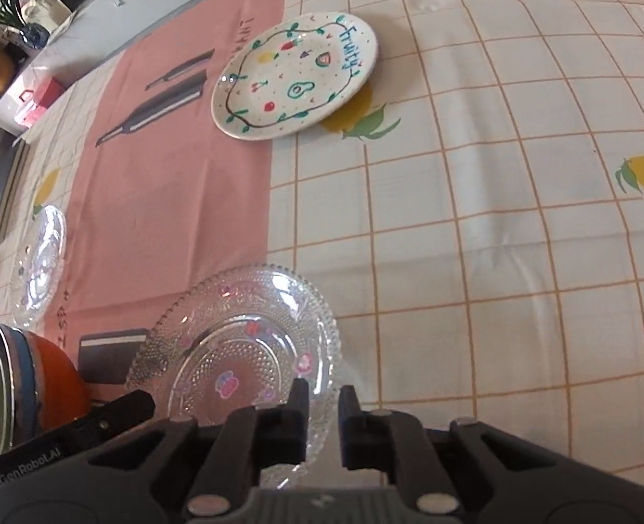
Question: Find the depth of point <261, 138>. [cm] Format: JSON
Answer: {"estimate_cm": 27.6}

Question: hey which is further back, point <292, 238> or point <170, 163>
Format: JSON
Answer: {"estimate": "point <170, 163>"}

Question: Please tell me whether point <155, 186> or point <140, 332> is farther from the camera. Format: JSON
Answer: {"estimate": "point <155, 186>"}

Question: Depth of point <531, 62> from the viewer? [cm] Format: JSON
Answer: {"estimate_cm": 22.4}

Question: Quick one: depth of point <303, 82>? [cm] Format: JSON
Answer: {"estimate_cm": 28.9}

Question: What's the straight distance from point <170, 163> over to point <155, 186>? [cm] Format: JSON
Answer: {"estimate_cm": 2.5}

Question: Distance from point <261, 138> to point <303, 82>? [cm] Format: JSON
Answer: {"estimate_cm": 6.2}

